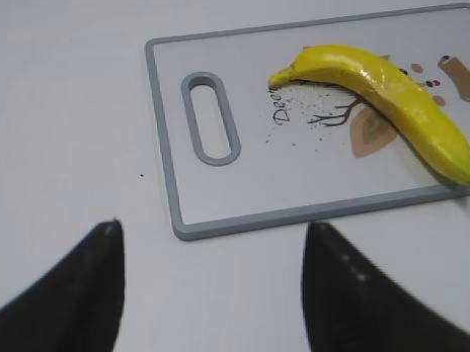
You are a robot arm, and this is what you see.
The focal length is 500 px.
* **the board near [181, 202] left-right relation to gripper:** Left.
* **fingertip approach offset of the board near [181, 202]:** 24 cm.
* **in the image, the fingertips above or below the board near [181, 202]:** Below.
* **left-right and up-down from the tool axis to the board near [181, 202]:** Left: 2 cm, then down: 12 cm.
